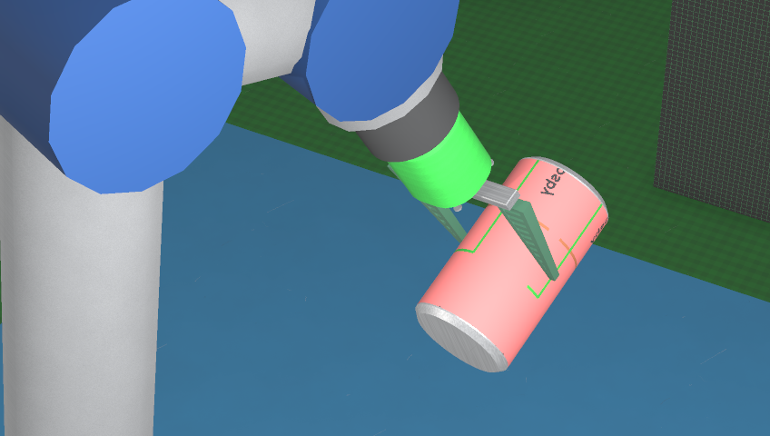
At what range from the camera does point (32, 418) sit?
0.86m

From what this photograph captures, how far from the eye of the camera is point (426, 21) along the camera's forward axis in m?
0.90

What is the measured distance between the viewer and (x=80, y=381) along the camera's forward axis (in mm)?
837

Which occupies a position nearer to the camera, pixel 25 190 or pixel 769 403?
pixel 25 190

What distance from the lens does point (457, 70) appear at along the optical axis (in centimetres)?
316.4

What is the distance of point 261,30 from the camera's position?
0.82 metres

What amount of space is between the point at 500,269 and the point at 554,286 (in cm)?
3.9

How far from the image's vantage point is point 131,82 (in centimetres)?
73.1

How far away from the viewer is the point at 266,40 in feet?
2.70

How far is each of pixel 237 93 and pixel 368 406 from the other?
751mm

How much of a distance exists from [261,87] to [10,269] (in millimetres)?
2334

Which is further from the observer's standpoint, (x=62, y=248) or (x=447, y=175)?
(x=447, y=175)

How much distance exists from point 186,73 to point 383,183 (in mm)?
967

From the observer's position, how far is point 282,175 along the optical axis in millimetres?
1725

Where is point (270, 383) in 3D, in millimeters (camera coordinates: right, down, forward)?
(-98, 141, 1516)

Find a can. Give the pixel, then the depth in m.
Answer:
(504,271), 1.046 m

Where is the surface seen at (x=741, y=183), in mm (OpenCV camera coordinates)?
(564, -54, 2814)

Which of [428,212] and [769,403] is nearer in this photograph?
[769,403]
